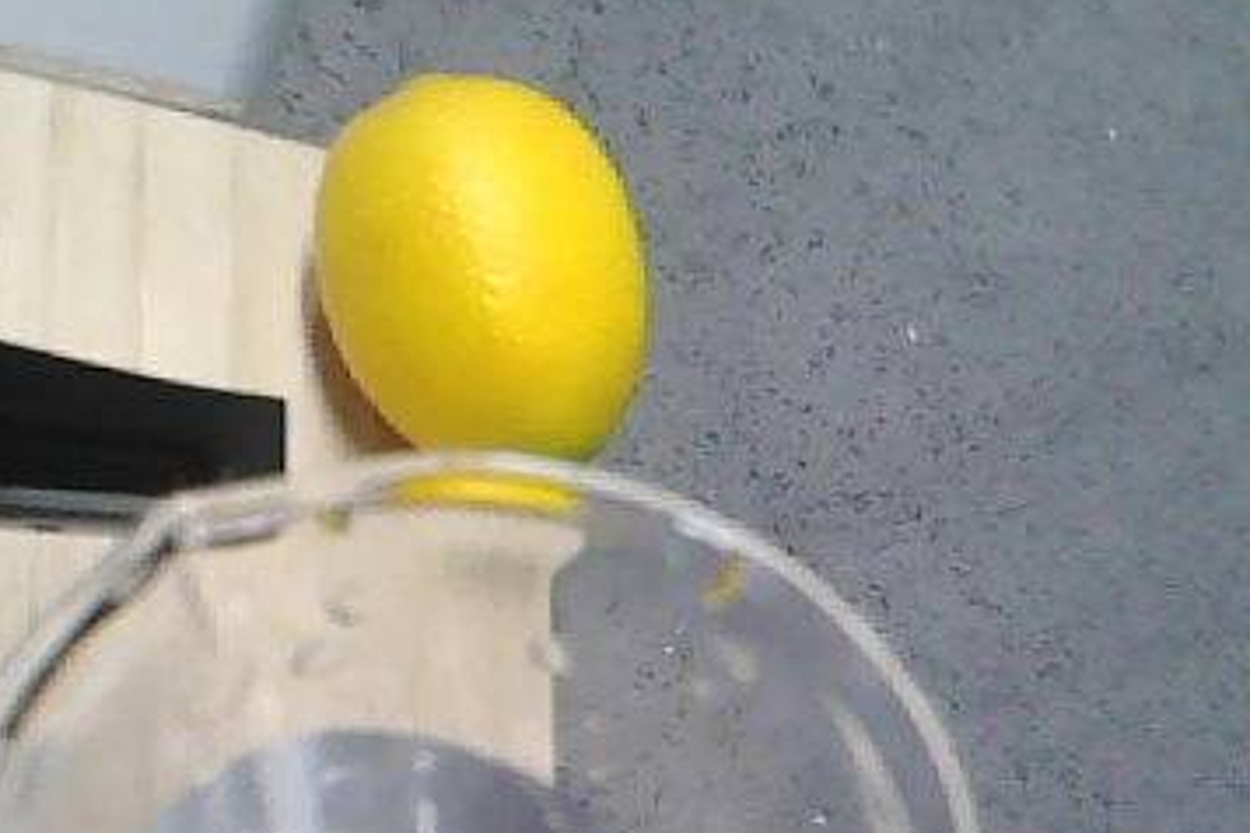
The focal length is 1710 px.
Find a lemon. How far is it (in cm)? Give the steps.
Location: (481, 271)
Opposite edges: (316, 266), (646, 266)
Size in the image = 646 - 316 = 330 px
Actual size ~ 6.5 cm
Depth = focal length * actual size / size in the image = 1710 * 6.5 / 330 = 33.7 cm
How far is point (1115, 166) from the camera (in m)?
0.546
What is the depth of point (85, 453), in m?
0.205
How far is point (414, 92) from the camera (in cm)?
33.8
